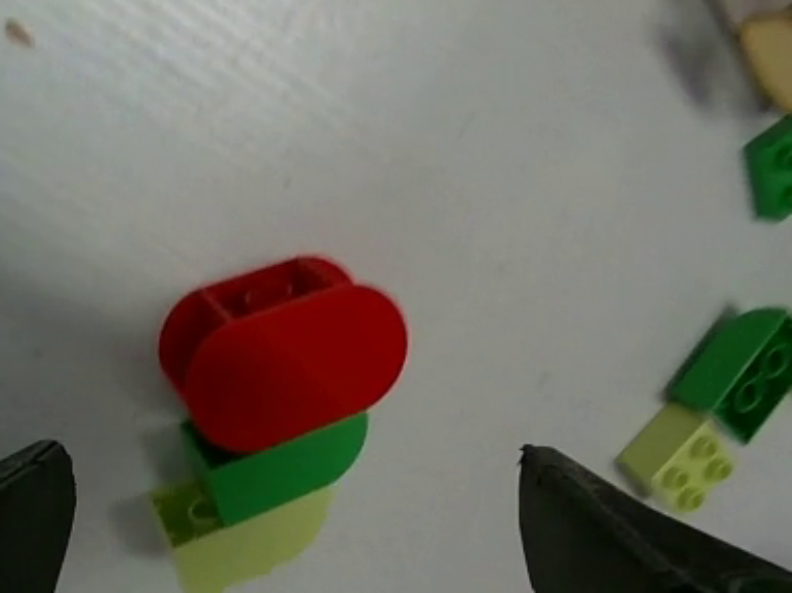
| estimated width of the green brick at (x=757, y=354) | 50 mm |
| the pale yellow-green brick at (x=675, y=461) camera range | 309 mm |
